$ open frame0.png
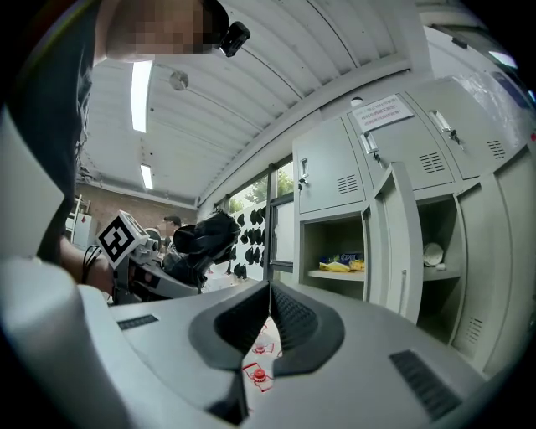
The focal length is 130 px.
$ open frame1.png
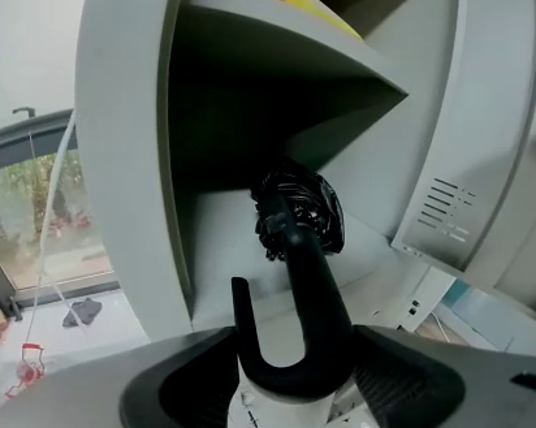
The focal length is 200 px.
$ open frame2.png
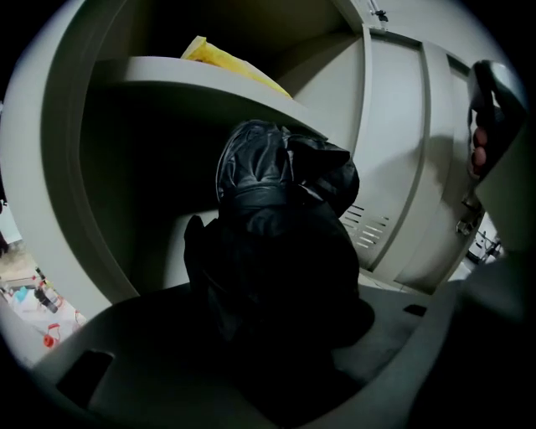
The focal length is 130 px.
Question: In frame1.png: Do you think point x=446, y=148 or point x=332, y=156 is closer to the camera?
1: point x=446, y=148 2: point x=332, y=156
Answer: 1: point x=446, y=148

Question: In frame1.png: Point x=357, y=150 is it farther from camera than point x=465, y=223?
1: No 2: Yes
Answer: 2: Yes

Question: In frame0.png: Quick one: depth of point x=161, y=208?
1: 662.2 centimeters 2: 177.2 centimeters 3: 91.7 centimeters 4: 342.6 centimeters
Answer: 4: 342.6 centimeters

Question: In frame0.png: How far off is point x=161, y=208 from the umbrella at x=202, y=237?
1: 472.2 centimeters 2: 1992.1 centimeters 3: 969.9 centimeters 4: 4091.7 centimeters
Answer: 1: 472.2 centimeters

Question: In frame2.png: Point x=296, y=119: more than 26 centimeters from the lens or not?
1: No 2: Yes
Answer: 1: No

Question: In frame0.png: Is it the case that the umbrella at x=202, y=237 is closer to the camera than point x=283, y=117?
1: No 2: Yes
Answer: 2: Yes

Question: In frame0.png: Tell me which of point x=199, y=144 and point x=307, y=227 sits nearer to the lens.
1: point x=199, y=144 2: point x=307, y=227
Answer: 2: point x=307, y=227

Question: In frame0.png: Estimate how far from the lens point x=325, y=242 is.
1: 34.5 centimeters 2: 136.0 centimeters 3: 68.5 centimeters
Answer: 3: 68.5 centimeters

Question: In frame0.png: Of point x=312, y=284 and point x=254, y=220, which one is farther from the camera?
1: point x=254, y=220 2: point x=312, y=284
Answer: 1: point x=254, y=220

